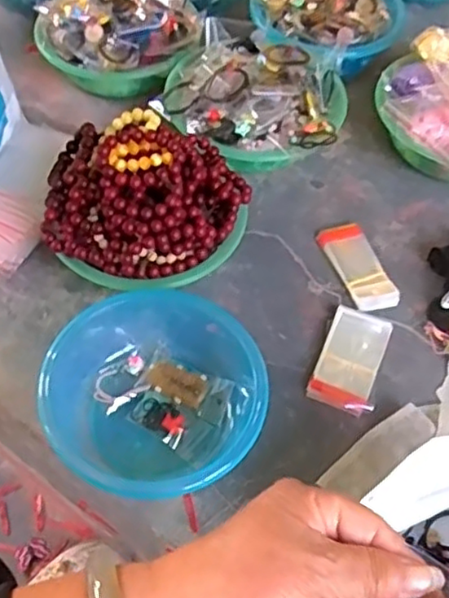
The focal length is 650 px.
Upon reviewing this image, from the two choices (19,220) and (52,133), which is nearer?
(19,220)

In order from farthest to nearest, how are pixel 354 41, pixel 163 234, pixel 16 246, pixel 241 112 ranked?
1. pixel 354 41
2. pixel 241 112
3. pixel 16 246
4. pixel 163 234

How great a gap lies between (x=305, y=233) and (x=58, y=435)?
1.364 feet

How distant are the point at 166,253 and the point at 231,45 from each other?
38.5cm

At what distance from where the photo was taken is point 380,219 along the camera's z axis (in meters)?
0.882

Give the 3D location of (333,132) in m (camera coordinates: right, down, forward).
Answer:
(0.137, -0.210, 0.860)

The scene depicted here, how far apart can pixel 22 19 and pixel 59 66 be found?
0.176m

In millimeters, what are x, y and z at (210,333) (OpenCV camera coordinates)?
(-17, 42, 753)

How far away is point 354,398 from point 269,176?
35.1 cm

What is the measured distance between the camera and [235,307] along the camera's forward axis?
0.788 m

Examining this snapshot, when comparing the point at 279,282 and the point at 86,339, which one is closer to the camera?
the point at 86,339

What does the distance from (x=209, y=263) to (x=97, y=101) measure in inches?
15.62

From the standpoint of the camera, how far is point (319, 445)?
2.298 feet

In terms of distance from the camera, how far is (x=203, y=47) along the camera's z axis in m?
0.943

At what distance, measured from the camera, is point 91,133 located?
764mm

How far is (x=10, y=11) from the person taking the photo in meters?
1.068

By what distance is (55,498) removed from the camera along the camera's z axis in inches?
32.11

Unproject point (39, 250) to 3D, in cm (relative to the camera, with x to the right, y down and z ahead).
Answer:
(-23.6, -6.1, 81.6)

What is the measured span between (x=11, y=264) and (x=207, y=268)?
243 millimetres

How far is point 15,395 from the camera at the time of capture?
0.695 meters

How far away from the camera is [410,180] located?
3.038ft

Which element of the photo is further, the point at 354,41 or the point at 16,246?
the point at 354,41

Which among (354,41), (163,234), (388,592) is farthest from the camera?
(354,41)
